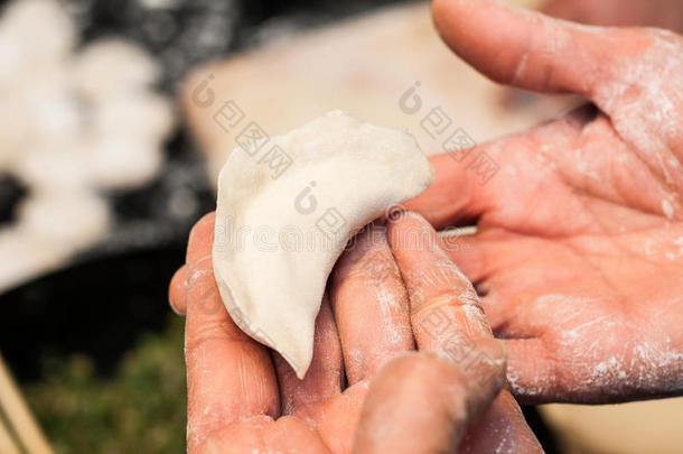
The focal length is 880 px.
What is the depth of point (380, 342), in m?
0.224
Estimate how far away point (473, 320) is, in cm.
22.0
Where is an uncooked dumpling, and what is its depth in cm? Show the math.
Location: (302, 219)
Endpoints: (235, 322), (365, 122)
Apparent span = √((365 - 235)² + (322 - 122)²) = 239 px
True span ≈ 6.4 cm
Distance = focal length × true span / apparent span = 880 × 6.4 / 239 = 23.6 cm
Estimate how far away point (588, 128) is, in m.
0.277
